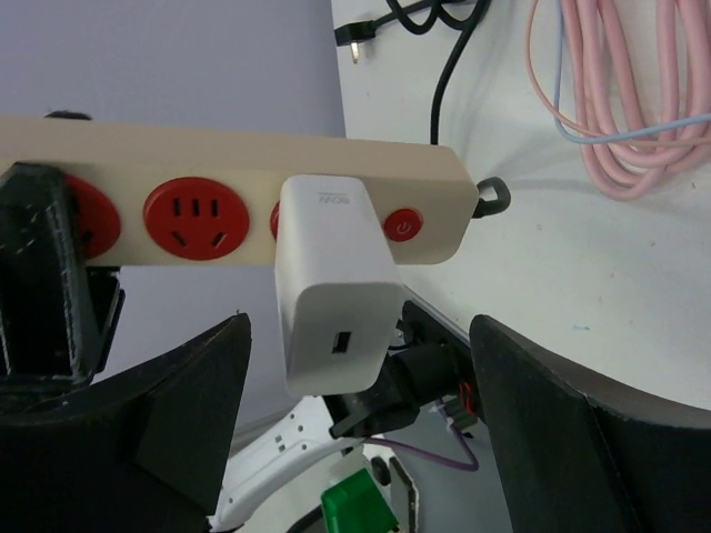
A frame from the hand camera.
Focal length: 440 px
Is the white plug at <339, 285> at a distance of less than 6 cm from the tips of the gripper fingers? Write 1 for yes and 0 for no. 1
